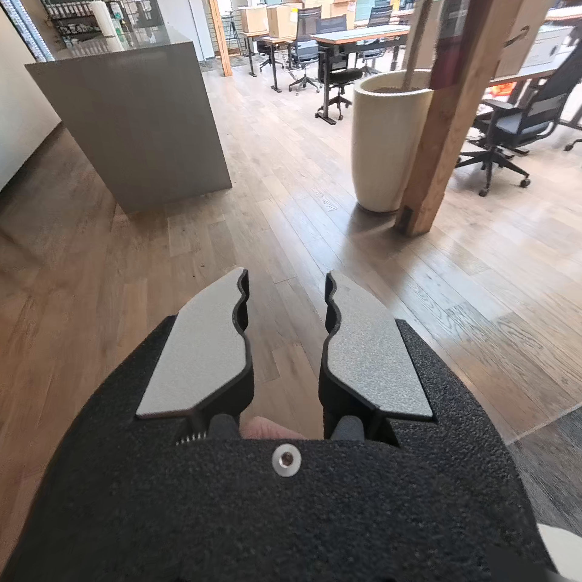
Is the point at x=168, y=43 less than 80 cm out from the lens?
no

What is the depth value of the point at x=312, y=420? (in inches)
~43 in

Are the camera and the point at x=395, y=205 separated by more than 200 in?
no

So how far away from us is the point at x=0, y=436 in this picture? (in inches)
~46 in

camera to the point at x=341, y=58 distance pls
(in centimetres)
~349 cm

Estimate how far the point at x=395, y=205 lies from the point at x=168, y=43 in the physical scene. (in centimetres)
~202 cm

